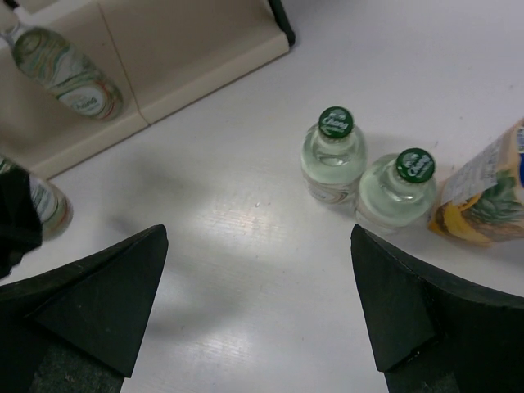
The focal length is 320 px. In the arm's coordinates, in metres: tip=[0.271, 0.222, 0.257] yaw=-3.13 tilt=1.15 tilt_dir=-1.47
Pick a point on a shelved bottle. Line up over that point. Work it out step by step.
Shelved bottle: at (70, 69)
Spot straight below the gripper: (304, 263)
Offset right in the image ~ -0.251 m
Offset up in the image ~ 0.212 m
Image right, in the arm's axes = (cos(yaw), sin(yaw)) = (cos(-3.13), sin(-3.13)) = (-1.000, -0.012)
Image up, in the arm's axes = (-sin(yaw), cos(yaw)) = (0.012, -1.000)
Move = offset right * image right + offset up * image up = -0.251 * (-1.000, -0.012) + 0.212 * (0.012, -1.000) = (0.254, -0.209) m
New position = tip + move = (0.271, 0.222) + (0.254, -0.209) = (0.525, 0.013) m
Distance to move = sqrt(0.254**2 + (-0.209)**2) = 0.329 m
Lined up before moving (within 0.02 m)? 0.329 >= 0.02, so no
